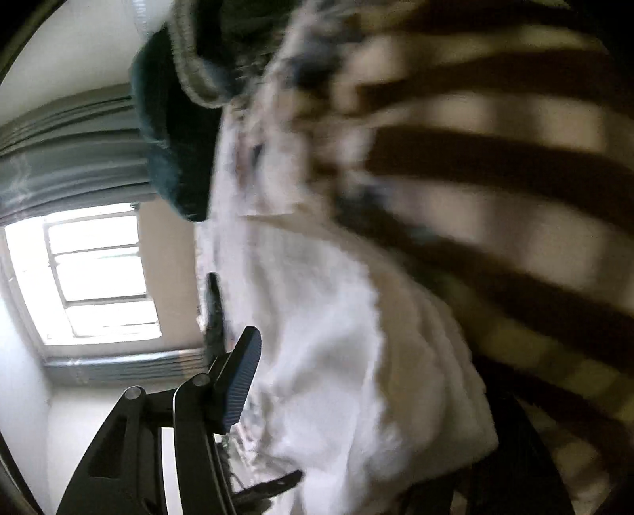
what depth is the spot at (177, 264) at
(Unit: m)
1.83 metres
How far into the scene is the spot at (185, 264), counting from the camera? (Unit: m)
1.87 metres
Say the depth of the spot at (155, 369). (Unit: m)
1.99 metres
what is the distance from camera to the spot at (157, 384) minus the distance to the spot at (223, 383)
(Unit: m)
1.89 metres
